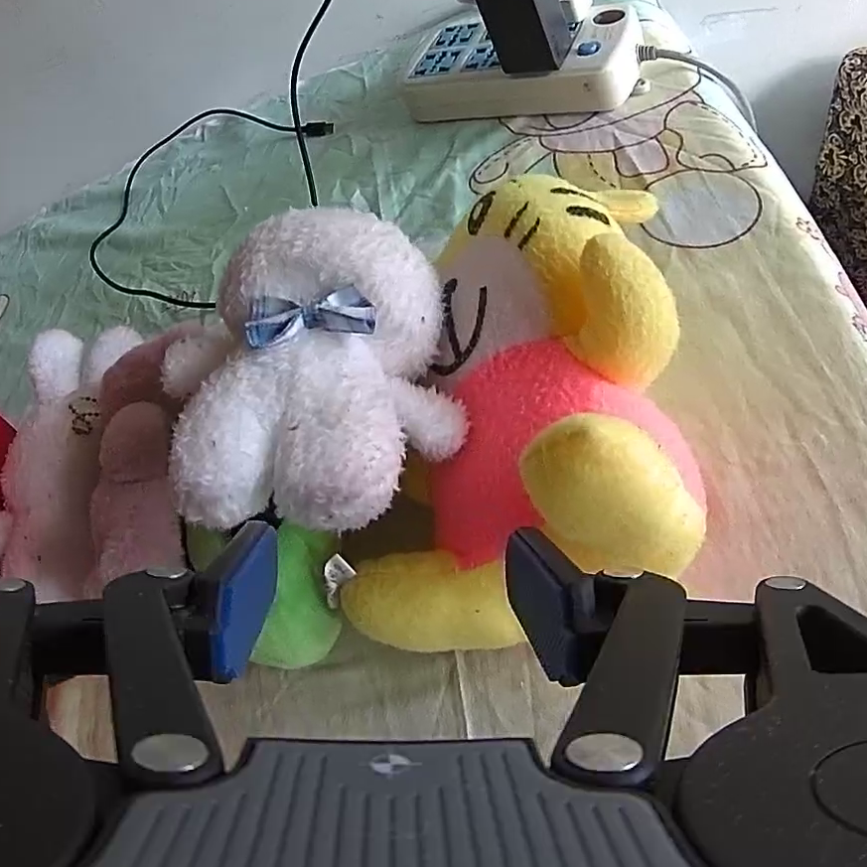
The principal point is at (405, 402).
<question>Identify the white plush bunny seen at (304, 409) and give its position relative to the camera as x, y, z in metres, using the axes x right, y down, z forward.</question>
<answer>(-0.026, 0.015, 0.210)</answer>
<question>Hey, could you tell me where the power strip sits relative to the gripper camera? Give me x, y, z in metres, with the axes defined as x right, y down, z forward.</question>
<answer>(0.039, -0.185, 0.469)</answer>
